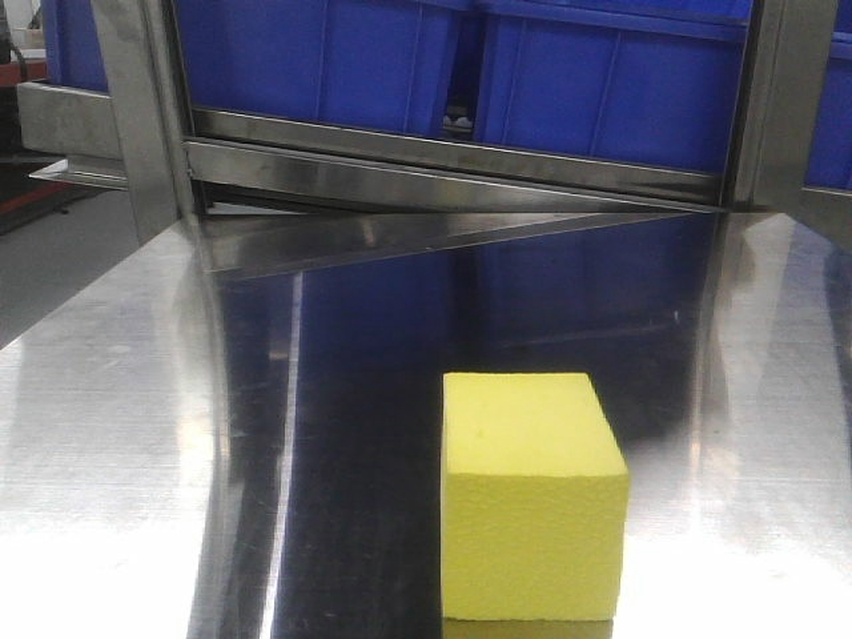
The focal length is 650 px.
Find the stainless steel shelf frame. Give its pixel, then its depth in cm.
(256, 197), 76.7 cm
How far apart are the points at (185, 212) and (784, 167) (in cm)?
62.2
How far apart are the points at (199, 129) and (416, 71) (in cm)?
24.4
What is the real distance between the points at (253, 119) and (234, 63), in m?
0.07
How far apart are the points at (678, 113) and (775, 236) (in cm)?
16.9
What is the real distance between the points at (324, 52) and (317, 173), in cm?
14.2
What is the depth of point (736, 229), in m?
0.69
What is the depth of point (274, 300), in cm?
83.2
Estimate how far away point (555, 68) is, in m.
0.72
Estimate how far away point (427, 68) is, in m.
0.71
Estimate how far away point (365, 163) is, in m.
0.72
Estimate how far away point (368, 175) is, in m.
0.69
